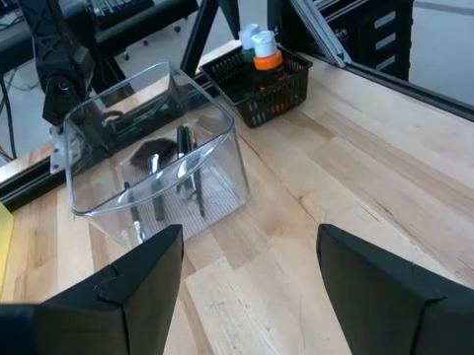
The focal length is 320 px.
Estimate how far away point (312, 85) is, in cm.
45.2
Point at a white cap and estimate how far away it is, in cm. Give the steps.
Location: (251, 30)
Opposite edges: (249, 24), (249, 48)
Size in pixels = 48 − 24 = 24 px
Physical size ≈ 3.1 cm
Depth = focal length × physical size ÷ size in pixels = 320 × 3.1 ÷ 24 = 41.3 cm
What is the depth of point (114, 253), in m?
0.353
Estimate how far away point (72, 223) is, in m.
0.417
